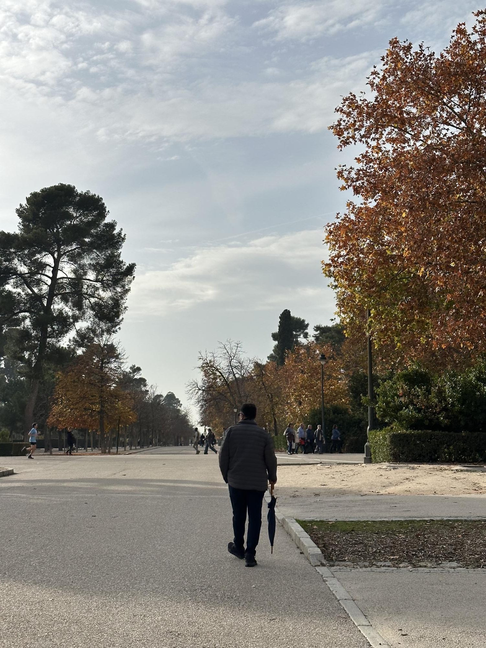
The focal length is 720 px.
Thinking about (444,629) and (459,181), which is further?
(459,181)

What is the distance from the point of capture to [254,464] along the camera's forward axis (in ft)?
26.6

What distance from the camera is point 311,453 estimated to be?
161ft

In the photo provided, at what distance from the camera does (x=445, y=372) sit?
27844mm

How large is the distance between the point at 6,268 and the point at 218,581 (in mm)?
47780

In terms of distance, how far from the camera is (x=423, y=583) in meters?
6.67

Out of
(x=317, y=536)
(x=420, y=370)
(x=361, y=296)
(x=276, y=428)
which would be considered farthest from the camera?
(x=276, y=428)

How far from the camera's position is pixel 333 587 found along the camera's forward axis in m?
6.53

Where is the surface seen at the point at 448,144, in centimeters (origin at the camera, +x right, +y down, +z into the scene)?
(419, -365, 1473)

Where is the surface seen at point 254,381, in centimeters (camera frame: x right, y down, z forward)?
(121, 596, 7475)

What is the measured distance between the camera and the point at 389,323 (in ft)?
73.4

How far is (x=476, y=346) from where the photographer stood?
785 inches

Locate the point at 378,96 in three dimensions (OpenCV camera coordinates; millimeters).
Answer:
(3114, -5237, 16625)

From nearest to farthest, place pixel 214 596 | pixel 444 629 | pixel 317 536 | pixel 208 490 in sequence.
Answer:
pixel 444 629, pixel 214 596, pixel 317 536, pixel 208 490

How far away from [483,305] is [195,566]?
826cm

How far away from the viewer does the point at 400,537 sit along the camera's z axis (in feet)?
29.8

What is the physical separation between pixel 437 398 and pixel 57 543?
2004 cm

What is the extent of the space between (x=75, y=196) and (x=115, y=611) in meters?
52.8

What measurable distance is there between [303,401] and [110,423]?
655 inches

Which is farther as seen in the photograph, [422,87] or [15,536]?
[422,87]

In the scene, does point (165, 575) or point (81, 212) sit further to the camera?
point (81, 212)

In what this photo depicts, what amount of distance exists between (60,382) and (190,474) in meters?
37.0

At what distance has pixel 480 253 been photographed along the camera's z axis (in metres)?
13.9
